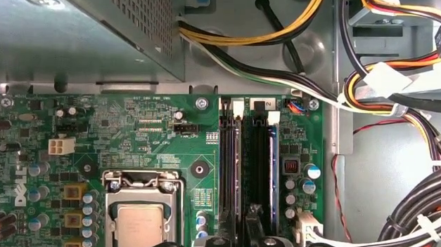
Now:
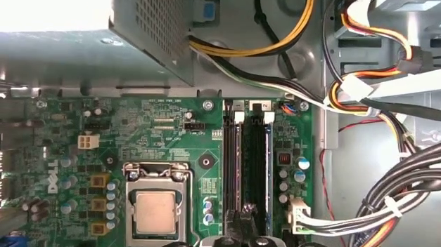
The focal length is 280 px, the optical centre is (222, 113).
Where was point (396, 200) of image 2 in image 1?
[431, 220]
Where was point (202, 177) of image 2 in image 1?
[194, 187]
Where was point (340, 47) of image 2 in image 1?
[354, 36]
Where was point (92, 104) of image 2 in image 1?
[67, 102]
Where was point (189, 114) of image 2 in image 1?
[179, 114]
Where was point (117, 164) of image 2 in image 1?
[96, 172]
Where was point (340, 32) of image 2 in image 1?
[355, 18]
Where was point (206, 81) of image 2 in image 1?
[200, 76]
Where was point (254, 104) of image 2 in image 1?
[255, 103]
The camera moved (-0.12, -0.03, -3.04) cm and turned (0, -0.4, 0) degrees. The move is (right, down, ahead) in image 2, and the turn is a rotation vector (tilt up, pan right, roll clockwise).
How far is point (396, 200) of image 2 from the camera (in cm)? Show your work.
Match in image 1: (431, 220)
Lens distortion: small
With the camera's turn undone = (431, 220) rotated by (0, 0.4, 0) degrees = (434, 221)
Disparity in x = 434 - 396 = 38 px
Pixels from centre = 434 - 222 = 212 px
Depth = (focal length * move right - pixels from centre * move ahead) / disparity = (280 * (-0.12) - 212 * (-3.04)) / 38 = (-33.6 - (-644.48)) / 38 = 610.88 / 38 = 16.1 cm
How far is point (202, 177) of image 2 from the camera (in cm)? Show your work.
Match in image 1: (194, 187)
Lens distortion: small
With the camera's turn undone = (194, 187) rotated by (0, 0.4, 0) degrees = (196, 187)
Disparity in y = 187 - 177 = 10 px
Pixels from centre = 187 - 113 = 74 px
Depth = (focal length * move down - pixels from centre * move ahead) / disparity = (280 * (-0.03) - 74 * (-3.04)) / 10 = (-8.4 - (-224.96)) / 10 = 216.56 / 10 = 21.7 cm
